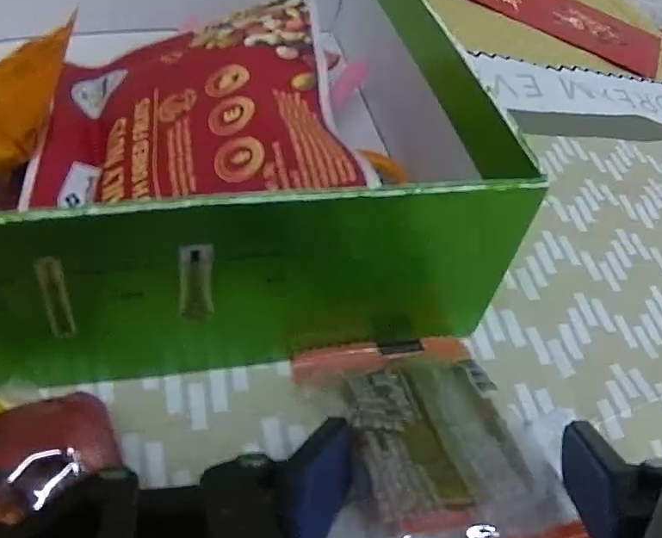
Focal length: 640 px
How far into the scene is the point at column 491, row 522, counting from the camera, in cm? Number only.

13.0

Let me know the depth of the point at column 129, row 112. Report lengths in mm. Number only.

211

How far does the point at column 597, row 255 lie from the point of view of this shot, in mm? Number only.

254

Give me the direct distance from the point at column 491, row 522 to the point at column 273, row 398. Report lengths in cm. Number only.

7.9

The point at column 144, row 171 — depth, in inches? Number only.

7.4

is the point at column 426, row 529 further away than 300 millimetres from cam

No

